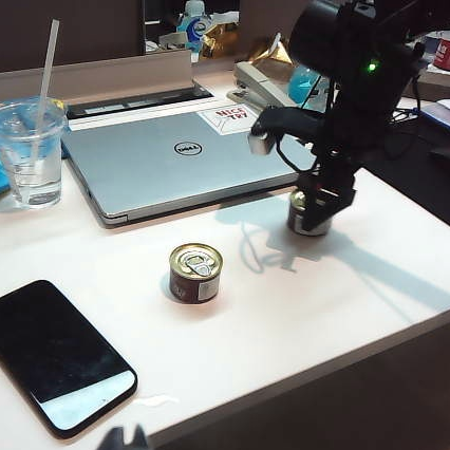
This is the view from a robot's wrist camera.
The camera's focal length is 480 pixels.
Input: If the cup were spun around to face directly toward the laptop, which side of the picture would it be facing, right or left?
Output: Right
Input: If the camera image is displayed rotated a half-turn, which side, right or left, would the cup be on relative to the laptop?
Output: Right
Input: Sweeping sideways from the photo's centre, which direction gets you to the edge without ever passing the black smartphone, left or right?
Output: Right
